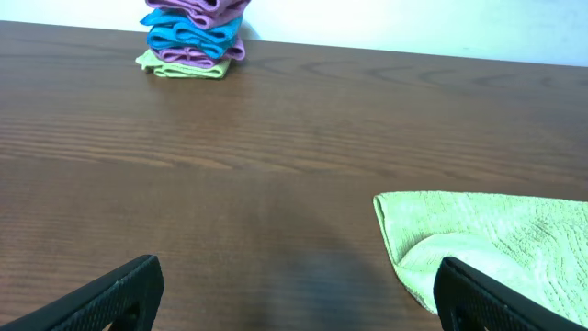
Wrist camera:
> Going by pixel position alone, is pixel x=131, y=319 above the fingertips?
Nope.
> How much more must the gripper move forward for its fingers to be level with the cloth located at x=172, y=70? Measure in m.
The approach depth from the fingertips to the cloth located at x=172, y=70 is about 0.384 m.
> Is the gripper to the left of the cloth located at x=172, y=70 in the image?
Nope.
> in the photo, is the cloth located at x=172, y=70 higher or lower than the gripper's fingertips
The cloth located at x=172, y=70 is higher in the photo.
